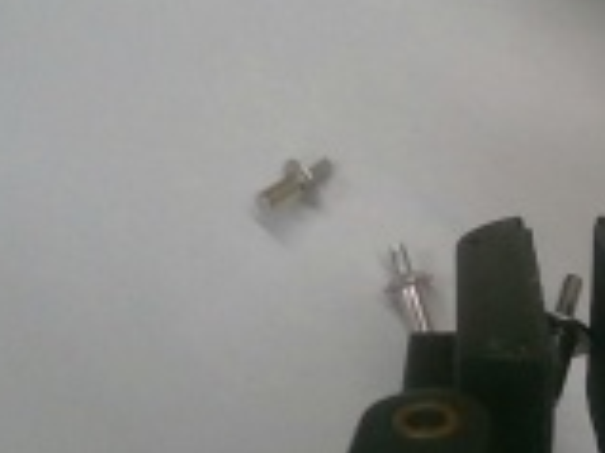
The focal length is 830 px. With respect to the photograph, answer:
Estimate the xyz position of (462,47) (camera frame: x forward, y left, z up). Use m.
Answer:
(0.170, -0.033, 0.037)

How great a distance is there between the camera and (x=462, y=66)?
0.168 meters

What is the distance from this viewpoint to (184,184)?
175 mm

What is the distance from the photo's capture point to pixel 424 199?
0.523 ft

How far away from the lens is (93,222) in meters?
0.178

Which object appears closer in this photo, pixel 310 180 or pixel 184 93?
pixel 310 180

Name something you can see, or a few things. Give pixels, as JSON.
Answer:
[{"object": "small screw", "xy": [565, 298]}]

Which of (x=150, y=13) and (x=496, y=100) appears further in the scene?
(x=150, y=13)

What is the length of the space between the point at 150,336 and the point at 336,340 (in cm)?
3.6

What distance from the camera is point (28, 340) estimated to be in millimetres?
172

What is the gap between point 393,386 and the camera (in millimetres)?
148

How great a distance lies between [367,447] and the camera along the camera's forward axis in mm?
70

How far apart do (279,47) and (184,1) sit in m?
0.026

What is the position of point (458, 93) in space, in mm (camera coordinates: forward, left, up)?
(166, -32, 27)

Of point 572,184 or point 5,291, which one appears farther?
point 5,291

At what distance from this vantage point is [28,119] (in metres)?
0.192

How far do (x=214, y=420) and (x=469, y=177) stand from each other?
2.58 inches

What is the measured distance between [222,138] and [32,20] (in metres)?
0.057
